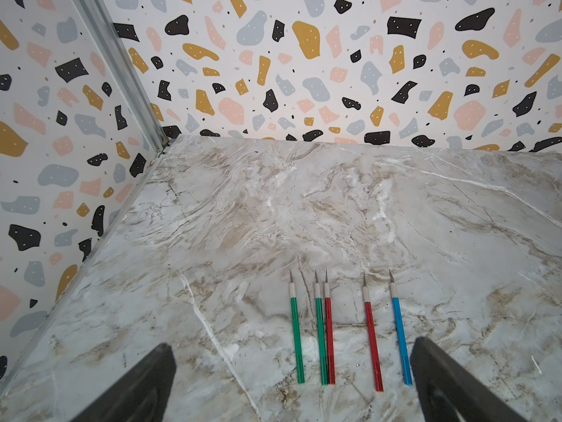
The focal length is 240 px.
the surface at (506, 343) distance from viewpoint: 0.274 m
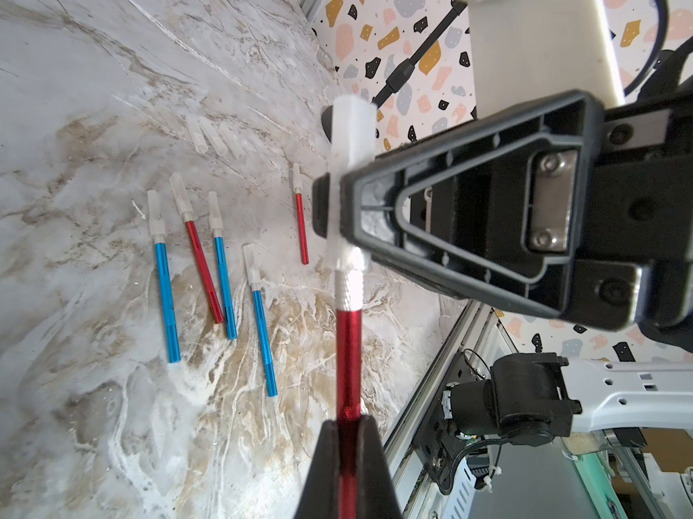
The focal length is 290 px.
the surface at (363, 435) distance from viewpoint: 0.082 m
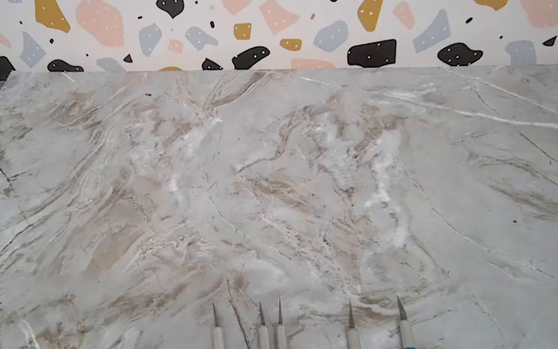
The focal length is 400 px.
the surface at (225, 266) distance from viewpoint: 0.343 m
